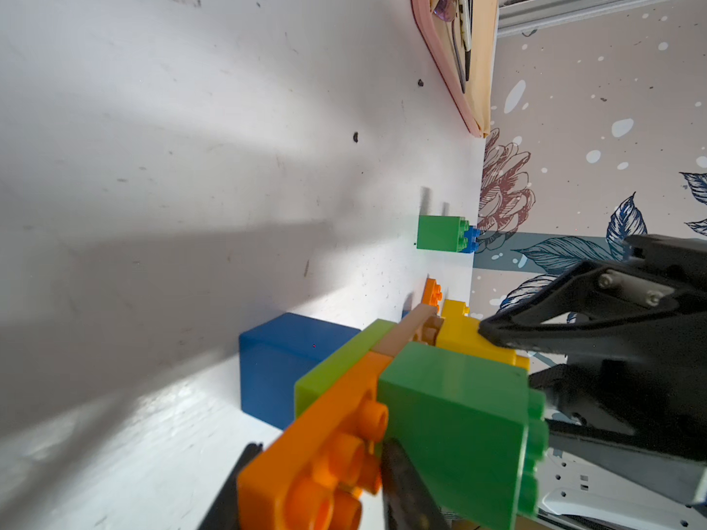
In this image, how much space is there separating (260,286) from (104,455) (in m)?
0.07

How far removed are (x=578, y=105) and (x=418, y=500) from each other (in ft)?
2.85

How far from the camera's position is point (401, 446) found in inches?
3.62

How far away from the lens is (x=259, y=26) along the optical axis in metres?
0.12

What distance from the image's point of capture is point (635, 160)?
2.310 feet

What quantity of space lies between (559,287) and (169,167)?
0.592 ft

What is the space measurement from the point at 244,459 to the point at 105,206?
69 millimetres

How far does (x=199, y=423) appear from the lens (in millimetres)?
110

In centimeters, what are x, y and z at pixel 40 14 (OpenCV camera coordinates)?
(-6.4, -4.8, 6.1)

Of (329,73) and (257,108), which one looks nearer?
(257,108)

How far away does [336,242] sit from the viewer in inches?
7.33

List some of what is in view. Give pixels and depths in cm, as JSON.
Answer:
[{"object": "blue brick", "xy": [282, 362], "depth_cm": 12.0}]

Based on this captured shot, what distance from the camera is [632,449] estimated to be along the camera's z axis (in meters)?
0.15

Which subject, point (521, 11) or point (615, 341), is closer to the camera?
point (615, 341)

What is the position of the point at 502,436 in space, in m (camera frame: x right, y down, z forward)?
(0.036, 0.040, 0.086)

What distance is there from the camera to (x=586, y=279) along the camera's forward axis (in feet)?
0.57

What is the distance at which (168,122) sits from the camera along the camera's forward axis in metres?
0.09

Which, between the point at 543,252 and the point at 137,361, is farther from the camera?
the point at 543,252
